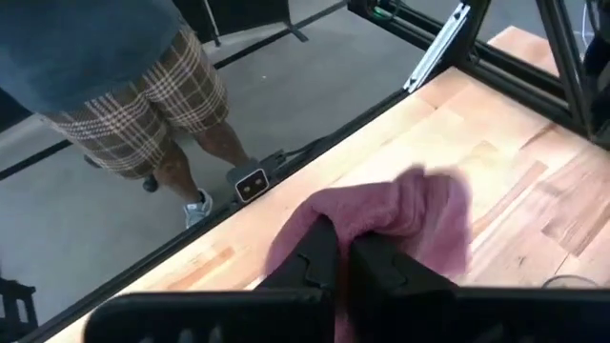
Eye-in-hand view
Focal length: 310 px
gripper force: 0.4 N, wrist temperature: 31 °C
Distance of the spot at 410,214 from camera < 200 millimeters? Reply YES or NO.
YES.
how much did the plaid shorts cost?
i can't tell the price of the shorts from a photo.
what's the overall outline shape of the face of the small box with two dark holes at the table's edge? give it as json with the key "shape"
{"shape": "square"}
how far the spot at 410,214 from the spot at 441,201
No need to be exact.
~15 millimeters.
Give me the range from the camera to the spot at 8,141. No need to be exact.
~1998 millimeters.
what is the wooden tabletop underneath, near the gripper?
the wooden tabletop is under the pinkish-purple cloth held by the gripper.
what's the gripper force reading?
0.4 N
